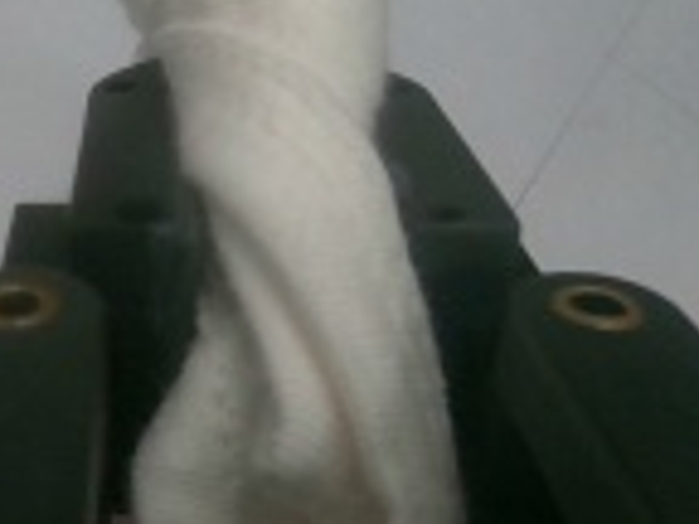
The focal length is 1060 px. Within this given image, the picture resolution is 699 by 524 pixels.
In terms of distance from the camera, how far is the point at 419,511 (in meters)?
0.08

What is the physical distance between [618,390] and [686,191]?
8.61 inches

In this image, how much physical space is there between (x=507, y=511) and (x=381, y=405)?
0.01 metres

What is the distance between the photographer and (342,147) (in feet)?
0.31

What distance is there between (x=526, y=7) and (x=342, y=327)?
222mm

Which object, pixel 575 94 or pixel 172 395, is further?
pixel 575 94

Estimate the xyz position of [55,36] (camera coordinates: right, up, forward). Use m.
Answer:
(-0.067, 0.052, 0.233)

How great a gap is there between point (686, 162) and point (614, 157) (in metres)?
0.02

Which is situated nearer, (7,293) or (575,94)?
(7,293)

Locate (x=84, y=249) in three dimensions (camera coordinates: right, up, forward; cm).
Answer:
(-2.2, 0.1, 8.6)

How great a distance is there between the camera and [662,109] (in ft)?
0.96

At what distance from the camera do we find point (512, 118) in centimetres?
27.1

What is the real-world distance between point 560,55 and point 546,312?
0.708 ft

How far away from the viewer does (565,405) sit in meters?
0.07

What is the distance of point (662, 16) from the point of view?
0.31m

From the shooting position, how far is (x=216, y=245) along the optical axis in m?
0.09

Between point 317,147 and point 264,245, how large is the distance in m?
0.01

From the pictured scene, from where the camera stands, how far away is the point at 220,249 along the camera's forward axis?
0.09 m

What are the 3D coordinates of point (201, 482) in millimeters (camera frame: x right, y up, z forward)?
(-12, -18, 85)

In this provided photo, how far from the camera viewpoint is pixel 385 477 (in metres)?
0.08
